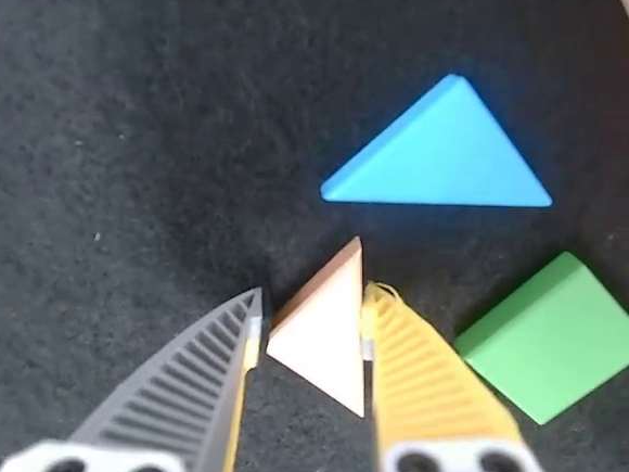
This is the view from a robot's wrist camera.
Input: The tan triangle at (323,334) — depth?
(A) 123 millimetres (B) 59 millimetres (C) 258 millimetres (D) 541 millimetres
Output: A
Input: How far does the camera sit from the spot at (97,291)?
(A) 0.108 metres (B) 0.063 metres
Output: A
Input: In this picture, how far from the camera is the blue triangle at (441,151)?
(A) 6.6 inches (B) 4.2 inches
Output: B
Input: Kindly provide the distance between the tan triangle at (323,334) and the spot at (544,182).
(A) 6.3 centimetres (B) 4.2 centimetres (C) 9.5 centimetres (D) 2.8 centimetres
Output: A
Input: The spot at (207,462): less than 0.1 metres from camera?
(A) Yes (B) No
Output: A
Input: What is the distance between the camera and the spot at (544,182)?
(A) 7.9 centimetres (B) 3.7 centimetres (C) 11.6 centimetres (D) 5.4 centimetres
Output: C
